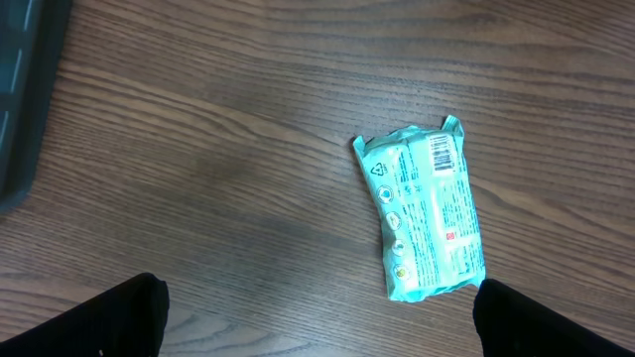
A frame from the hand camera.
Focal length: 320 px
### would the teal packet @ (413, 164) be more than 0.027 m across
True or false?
true

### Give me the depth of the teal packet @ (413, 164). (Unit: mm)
223 mm

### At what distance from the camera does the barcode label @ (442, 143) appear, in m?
0.224 m

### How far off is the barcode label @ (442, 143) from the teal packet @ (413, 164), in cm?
2.5 cm

